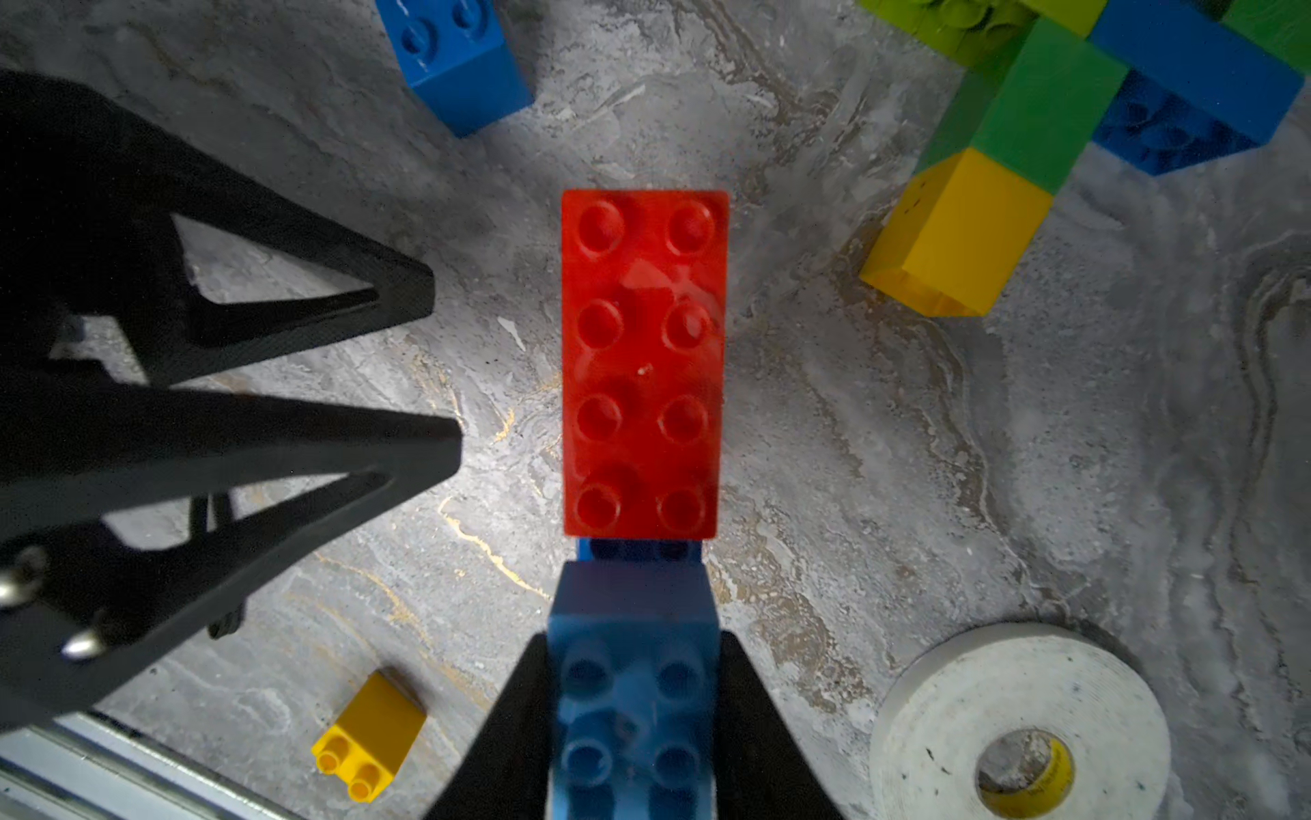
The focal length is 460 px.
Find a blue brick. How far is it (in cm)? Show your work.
Pixel: (632, 716)
Endpoints: (553, 679), (718, 681)
Apparent size = √((718 - 553)² + (681 - 679)²) = 165 px
True size ≈ 3.0 cm
Depth = focal length · true size / apparent size = 460 · 3.0 / 165 = 8.4 cm
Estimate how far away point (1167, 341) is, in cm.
18.0
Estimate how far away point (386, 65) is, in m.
0.171
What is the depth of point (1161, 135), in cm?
15.6
